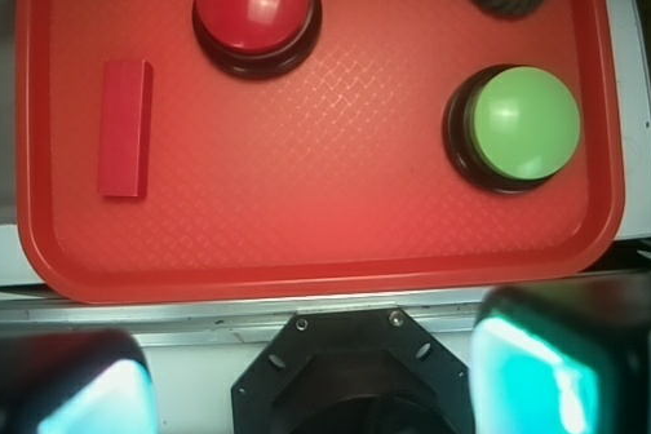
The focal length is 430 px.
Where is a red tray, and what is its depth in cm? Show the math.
Location: (311, 182)
Endpoints: (17, 94), (615, 94)
Span in pixels = 615 - 17 = 598 px
Physical span ≈ 40.8 cm
Depth = focal length * physical span / span in pixels = 430 * 40.8 / 598 = 29.3 cm
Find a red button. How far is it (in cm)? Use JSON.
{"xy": [253, 0], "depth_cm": 25.2}
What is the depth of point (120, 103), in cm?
27.7
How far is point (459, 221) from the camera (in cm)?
29.0
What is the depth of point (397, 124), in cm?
29.0
